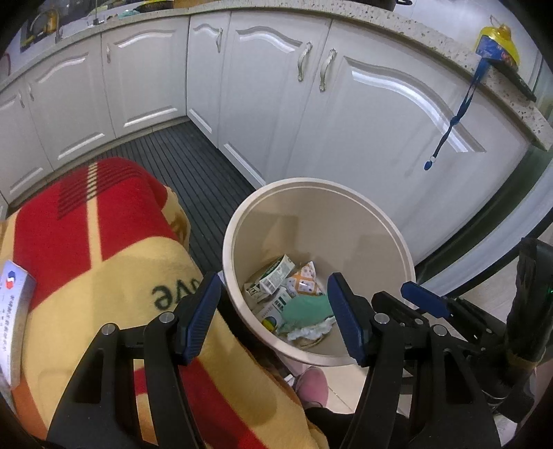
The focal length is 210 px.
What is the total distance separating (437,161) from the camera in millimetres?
276

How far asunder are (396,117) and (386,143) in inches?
2.25

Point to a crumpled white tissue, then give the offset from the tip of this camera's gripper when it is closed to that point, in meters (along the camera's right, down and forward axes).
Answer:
[309,331], offset (0.067, 0.160, 0.225)

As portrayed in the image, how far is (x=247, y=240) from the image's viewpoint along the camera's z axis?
0.303 meters

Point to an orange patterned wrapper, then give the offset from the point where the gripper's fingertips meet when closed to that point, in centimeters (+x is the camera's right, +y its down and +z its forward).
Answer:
(306, 278), offset (6.9, 7.7, 30.8)

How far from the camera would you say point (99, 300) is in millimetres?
105

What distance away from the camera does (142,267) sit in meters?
0.128

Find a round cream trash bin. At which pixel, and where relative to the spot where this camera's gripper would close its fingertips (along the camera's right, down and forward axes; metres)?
(391, 228), offset (0.184, -0.031, 0.167)

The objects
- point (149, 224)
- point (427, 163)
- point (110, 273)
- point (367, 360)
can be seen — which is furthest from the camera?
point (427, 163)

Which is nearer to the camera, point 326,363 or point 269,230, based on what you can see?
point 326,363

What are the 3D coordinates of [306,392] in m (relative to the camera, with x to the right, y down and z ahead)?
(0.089, 0.455, 0.443)

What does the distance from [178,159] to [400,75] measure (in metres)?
0.979

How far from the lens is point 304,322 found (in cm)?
36.3

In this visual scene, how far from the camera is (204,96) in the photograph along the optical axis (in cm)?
83.3

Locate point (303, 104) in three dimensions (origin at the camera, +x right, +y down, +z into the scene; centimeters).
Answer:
(7.2, -29.8, 45.7)

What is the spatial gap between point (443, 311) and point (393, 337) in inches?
5.30

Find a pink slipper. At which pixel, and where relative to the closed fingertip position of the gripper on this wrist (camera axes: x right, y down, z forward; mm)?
(313,387), offset (109, 408, 322)

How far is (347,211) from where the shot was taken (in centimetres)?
34.1

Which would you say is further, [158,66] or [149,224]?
[158,66]

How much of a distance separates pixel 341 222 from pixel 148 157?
101.2cm

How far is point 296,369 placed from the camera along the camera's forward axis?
14.51 inches

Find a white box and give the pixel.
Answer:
(14, 311)

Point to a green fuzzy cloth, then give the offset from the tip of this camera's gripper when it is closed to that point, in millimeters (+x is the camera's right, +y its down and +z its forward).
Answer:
(308, 307), offset (64, 119, 244)
